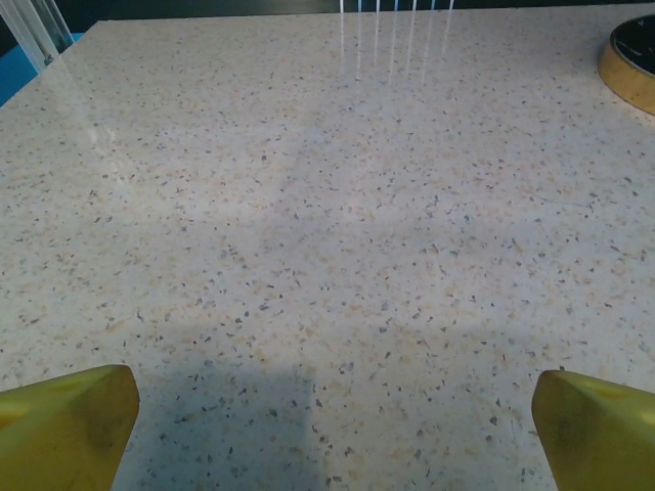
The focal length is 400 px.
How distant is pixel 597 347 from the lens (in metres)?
0.157

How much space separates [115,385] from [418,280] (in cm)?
13.1

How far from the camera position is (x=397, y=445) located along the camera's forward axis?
0.451ft

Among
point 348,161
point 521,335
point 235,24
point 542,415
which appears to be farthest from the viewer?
point 235,24

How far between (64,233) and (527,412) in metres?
0.236

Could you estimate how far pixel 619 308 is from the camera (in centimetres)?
16.8

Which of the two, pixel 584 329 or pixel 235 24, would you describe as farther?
pixel 235 24

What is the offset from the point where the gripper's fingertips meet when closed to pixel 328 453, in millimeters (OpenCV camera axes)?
(-1, 38, 44)

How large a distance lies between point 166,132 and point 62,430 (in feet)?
0.790

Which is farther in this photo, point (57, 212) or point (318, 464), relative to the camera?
point (57, 212)

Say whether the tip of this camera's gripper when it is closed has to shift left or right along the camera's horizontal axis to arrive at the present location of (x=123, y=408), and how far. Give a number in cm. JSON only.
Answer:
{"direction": "left", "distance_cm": 4.8}

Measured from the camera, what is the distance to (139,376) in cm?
15.8

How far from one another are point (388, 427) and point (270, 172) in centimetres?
15.7

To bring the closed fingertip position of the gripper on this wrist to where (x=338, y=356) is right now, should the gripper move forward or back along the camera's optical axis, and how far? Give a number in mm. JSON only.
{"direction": "forward", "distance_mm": 67}

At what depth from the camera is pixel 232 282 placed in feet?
0.612

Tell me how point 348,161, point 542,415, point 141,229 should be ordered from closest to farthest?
point 542,415, point 141,229, point 348,161

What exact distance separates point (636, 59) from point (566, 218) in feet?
0.518

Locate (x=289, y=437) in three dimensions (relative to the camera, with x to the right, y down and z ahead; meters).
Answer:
(-0.014, 0.068, 0.141)

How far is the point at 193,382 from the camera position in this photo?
6.14 inches

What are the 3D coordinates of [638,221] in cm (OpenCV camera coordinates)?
(15.8, -1.2, 20.0)

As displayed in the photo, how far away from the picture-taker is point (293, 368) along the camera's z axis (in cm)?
15.8

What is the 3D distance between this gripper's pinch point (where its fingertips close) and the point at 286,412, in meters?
0.062

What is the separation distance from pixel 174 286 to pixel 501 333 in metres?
0.147

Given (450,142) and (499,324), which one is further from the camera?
(450,142)

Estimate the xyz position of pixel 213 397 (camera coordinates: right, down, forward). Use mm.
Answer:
(-44, 58, 152)

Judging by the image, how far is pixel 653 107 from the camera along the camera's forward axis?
26.0cm

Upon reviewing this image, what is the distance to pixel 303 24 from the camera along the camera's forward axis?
0.394 metres
